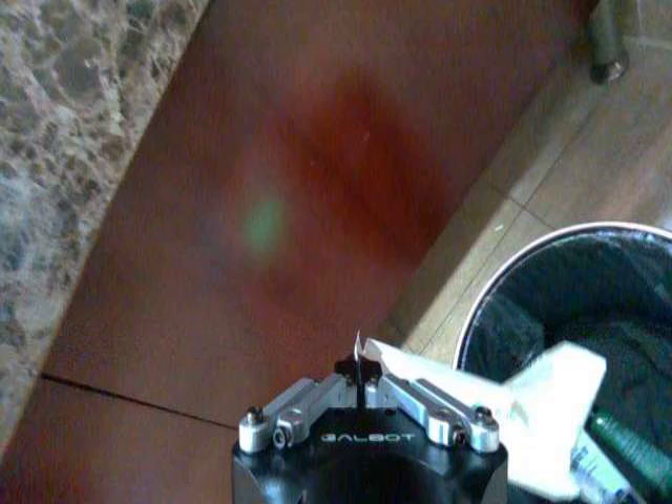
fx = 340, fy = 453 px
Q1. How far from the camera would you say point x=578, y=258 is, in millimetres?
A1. about 341mm

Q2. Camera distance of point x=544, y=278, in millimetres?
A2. about 370mm

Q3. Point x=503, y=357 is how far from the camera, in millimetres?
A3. about 397mm

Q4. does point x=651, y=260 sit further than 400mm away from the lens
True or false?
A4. false

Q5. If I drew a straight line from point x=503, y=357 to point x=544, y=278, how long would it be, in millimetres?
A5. about 82mm

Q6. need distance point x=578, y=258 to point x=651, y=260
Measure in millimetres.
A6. about 57mm

